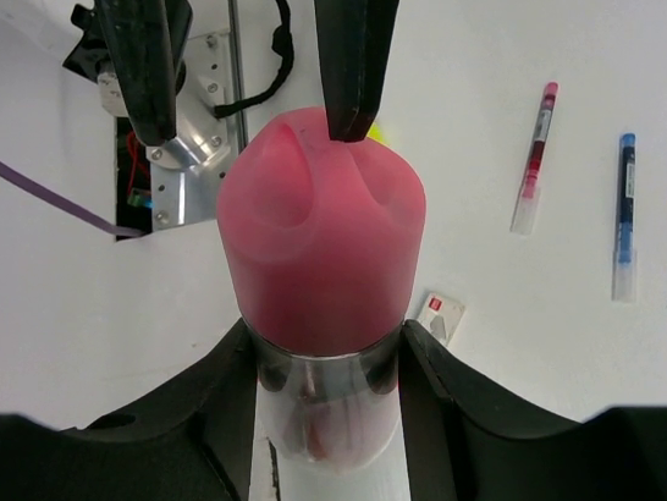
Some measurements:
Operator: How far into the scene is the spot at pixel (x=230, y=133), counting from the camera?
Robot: Roughly 460 millimetres from the viewpoint.
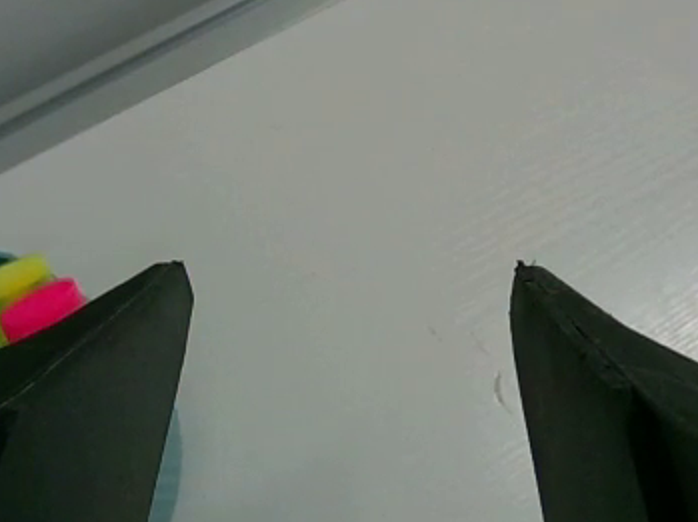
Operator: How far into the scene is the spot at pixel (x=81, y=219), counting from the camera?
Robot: Roughly 393 millimetres from the viewpoint.
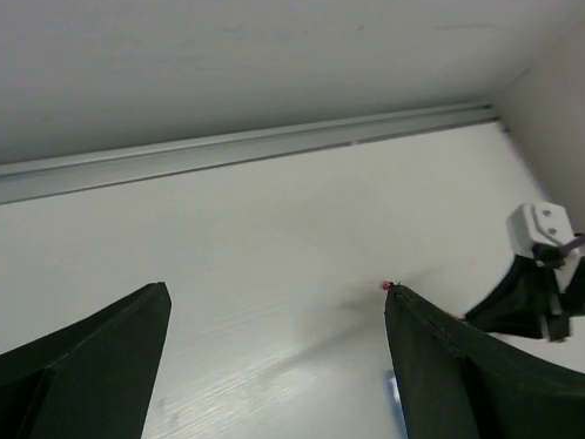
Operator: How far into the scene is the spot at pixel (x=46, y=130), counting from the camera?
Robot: Roughly 458 millimetres from the viewpoint.
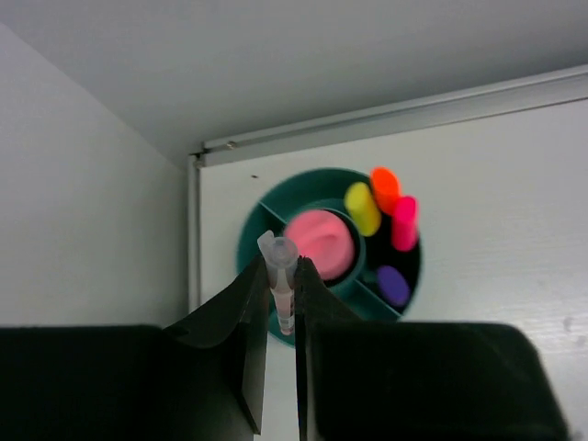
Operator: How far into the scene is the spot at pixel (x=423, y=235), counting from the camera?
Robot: Roughly 364 millimetres from the viewpoint.
